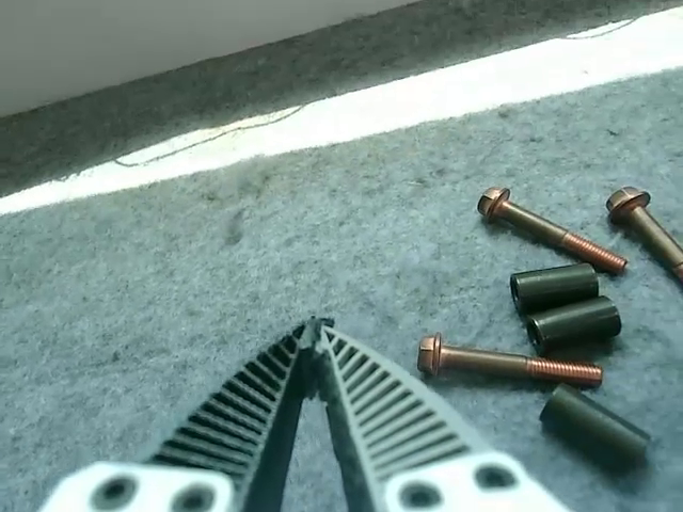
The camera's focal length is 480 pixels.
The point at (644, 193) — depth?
Around 0.23 metres.
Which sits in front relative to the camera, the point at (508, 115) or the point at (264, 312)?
That would be the point at (264, 312).
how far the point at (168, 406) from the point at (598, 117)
Around 0.29 metres, point to point.
